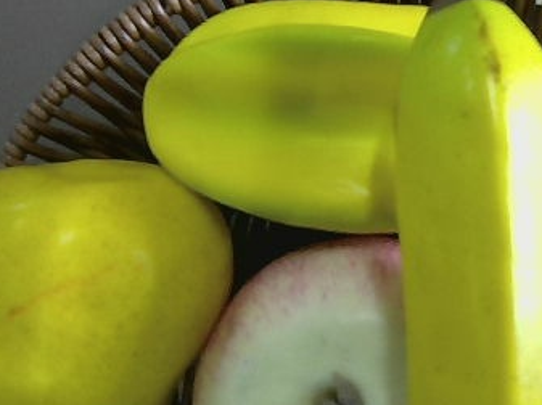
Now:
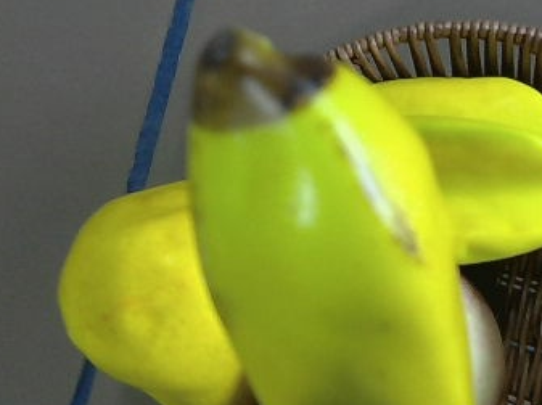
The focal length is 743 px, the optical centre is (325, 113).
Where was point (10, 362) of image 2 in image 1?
out of view
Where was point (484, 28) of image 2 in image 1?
out of view
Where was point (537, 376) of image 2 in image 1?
hidden
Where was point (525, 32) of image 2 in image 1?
out of view
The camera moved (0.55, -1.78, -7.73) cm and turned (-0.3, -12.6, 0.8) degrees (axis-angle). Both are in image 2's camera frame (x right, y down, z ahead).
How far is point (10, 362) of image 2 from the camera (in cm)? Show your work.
In image 1: out of view, so can't triangulate
Estimated depth ~ 36.1 cm
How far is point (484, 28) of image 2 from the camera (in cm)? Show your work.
In image 1: out of view, so can't triangulate
Estimated depth ~ 27.3 cm
